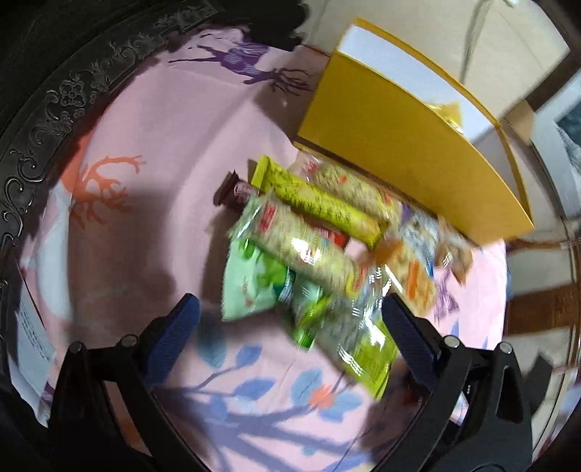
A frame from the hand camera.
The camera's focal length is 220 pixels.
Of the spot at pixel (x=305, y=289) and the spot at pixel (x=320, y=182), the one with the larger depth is the spot at pixel (x=320, y=182).
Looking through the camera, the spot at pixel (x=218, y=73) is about 24.7 cm away.
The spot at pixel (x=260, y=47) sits 29.4 cm from the camera.
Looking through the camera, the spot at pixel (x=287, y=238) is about 14.4 cm away.
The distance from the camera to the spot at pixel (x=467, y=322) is 22.3 cm.
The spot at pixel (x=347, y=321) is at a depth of 16.2 cm.
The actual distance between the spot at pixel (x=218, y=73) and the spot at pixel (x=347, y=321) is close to 34.1 cm.
